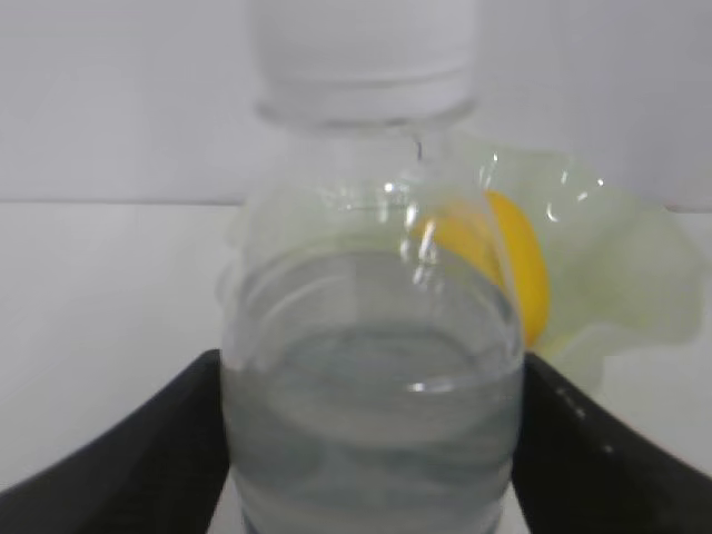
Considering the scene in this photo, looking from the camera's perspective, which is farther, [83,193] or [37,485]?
[83,193]

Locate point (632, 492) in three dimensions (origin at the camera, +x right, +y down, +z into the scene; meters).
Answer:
(0.035, 0.031, 0.070)

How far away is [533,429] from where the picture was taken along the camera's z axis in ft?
0.33

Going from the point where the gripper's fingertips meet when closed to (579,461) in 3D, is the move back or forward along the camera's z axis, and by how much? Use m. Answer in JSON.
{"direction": "back", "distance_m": 0.036}

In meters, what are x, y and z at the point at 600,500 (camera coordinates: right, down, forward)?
(0.034, 0.035, 0.077)

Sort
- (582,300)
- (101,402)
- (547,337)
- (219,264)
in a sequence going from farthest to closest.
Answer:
(219,264) > (582,300) > (547,337) > (101,402)

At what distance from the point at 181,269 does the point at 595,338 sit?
210 mm

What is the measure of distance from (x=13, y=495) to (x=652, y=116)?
15.61 inches

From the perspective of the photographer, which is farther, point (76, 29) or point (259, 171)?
point (259, 171)

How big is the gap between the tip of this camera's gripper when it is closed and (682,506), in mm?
66

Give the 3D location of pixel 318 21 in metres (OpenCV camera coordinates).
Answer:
(-0.022, -0.128, 0.312)

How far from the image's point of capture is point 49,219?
0.33 metres

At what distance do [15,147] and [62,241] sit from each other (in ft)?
0.30

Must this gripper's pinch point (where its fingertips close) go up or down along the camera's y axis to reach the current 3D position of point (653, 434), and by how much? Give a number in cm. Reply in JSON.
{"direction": "down", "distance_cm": 4.2}

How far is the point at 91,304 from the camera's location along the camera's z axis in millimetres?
266

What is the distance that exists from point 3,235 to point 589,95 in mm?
361

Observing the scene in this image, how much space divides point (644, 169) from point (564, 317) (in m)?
0.18

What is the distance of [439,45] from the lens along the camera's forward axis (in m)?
0.32

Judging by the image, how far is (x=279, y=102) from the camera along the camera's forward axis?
13.61 inches

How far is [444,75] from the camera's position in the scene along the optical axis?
330 mm

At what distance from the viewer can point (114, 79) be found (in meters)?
0.33

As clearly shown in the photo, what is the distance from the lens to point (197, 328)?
25.5cm

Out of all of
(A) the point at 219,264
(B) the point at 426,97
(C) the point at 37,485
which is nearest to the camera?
(C) the point at 37,485

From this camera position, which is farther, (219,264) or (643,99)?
(643,99)

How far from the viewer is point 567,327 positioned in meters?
0.26

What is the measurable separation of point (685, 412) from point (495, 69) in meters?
0.21

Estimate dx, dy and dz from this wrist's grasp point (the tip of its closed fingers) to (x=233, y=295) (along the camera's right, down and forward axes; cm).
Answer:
(-6.4, -0.8, 15.3)
